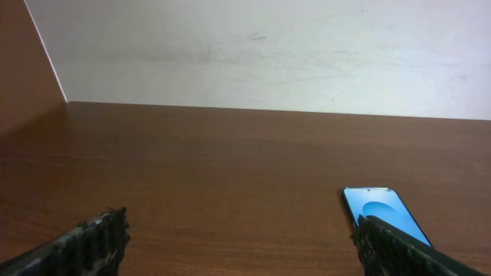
the phone at (370,202) left or right of hand:
Right
gripper advance to level with the phone at (370,202):
18.8 cm
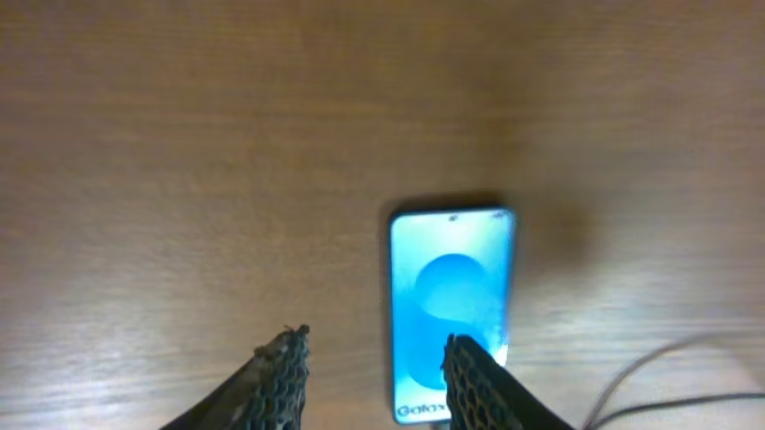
the phone at (452,245) left or right of hand:
Right
gripper advance to level with the phone at (452,245):
12.6 cm
